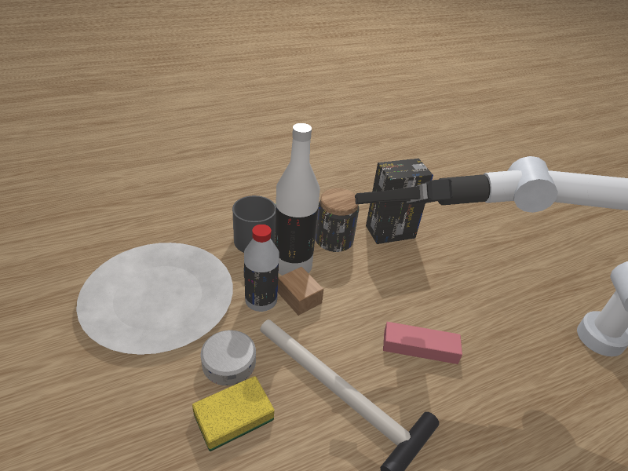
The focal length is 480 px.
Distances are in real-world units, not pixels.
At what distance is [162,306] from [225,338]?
153mm

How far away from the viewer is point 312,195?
2.654ft

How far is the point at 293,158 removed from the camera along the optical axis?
0.779 meters

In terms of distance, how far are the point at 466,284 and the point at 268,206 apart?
427 mm

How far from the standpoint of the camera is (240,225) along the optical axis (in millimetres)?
924

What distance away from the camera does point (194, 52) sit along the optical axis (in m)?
1.768

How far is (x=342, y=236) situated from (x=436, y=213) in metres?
0.286

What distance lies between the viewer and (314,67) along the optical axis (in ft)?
5.710

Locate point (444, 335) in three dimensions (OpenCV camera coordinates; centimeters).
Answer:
(22.1, 16.9, 80.7)

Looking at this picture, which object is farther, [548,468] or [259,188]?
[259,188]

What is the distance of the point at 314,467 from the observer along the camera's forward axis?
652 millimetres

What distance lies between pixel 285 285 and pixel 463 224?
0.476 meters

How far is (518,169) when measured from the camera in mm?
737

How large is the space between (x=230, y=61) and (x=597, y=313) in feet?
4.637

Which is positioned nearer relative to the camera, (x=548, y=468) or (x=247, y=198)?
(x=548, y=468)

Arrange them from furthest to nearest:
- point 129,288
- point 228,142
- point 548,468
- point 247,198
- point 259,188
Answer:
point 228,142 > point 259,188 > point 247,198 > point 129,288 > point 548,468

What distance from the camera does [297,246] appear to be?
869 millimetres

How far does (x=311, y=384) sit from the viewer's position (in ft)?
2.458

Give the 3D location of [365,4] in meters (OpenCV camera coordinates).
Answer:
(0.263, -1.181, 2.442)

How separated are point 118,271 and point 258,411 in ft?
1.308

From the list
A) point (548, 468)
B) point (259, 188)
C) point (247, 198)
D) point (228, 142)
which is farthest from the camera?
point (228, 142)

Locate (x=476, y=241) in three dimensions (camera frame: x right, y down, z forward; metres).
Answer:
(0.356, 0.013, 1.050)

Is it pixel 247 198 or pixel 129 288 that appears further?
pixel 247 198
